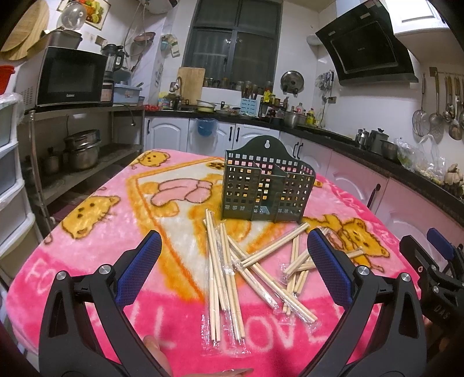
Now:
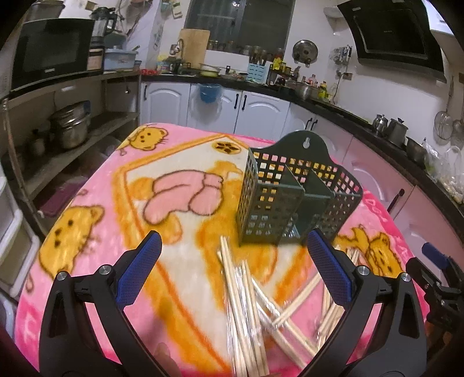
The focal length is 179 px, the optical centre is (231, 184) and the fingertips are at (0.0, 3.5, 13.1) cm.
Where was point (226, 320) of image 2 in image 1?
[206, 261]
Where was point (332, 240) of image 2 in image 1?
[300, 219]
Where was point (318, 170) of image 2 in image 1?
[281, 165]
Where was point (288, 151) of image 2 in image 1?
[254, 151]
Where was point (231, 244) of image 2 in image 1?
[214, 217]
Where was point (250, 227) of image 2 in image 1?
[227, 203]
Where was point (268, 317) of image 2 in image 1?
[239, 259]
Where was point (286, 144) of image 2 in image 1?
[252, 146]
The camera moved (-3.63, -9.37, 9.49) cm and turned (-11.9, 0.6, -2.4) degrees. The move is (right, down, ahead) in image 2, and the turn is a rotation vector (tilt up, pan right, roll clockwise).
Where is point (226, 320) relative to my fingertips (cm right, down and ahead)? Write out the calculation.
Match in image 1: (206, 261)
Lens distortion: too large to triangulate
Depth ~ 15.7 cm
Right of the camera ~ -0.5 cm
Down from the camera ~ 15.0 cm
Offset = (right, down, depth) - fingertips = (-0.5, 15.0, 15.7) - (0.0, 3.5, 13.1) = (-0.5, 11.5, 2.6) cm
Between the fingers? no
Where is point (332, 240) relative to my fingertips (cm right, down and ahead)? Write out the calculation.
Match in image 1: (300, 219)
Lens distortion: too large to triangulate
Depth ~ 26.8 cm
Right of the camera ~ 17.8 cm
Down from the camera ~ 9.7 cm
Offset = (right, down, depth) - fingertips = (17.8, 9.7, 26.8) - (0.0, 3.5, 13.1) = (17.8, 6.2, 13.7) cm
Between the fingers? no
